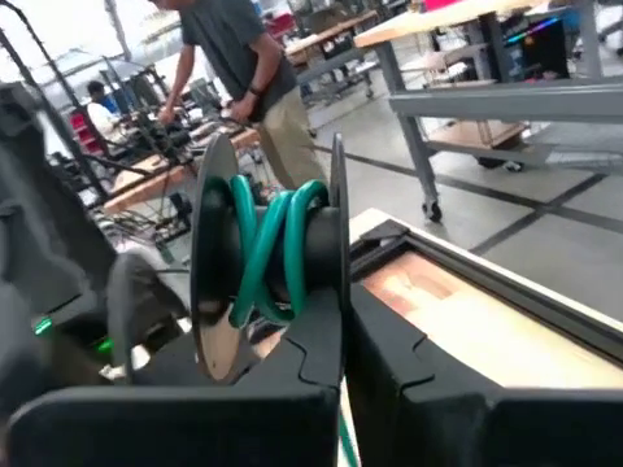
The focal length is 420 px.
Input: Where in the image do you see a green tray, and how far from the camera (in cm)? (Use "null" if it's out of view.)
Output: null
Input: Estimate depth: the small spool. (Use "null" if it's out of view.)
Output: In camera coordinates, the small spool has a depth of 11 cm.
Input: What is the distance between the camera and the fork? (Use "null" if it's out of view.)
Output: null
